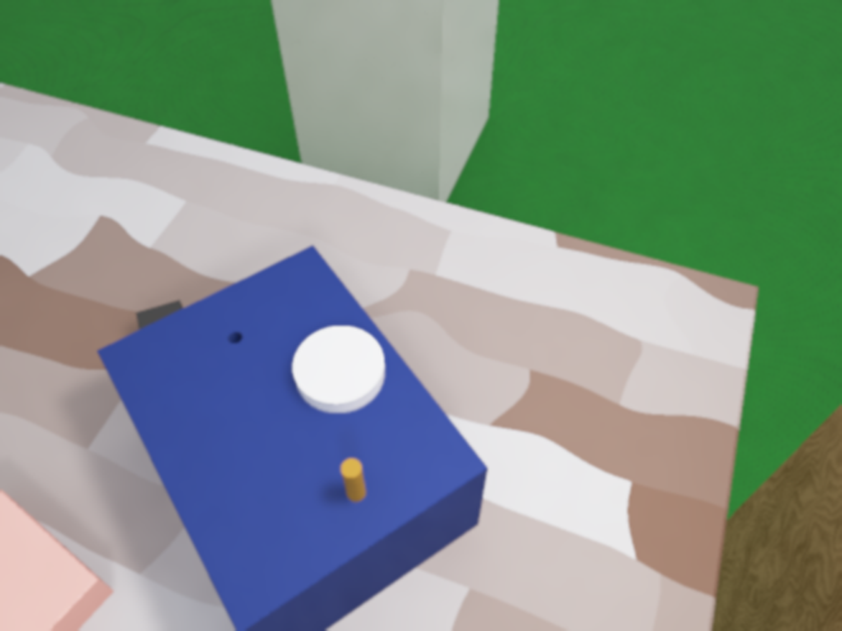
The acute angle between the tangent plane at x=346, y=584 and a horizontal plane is 90°.
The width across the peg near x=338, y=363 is 42 mm.
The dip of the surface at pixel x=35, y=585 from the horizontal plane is 0°.
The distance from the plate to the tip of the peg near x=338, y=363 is 9 mm.
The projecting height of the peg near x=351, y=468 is 26 mm.
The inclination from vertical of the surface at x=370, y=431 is 90°.
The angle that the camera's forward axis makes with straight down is 35°.
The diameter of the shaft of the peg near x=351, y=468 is 8 mm.
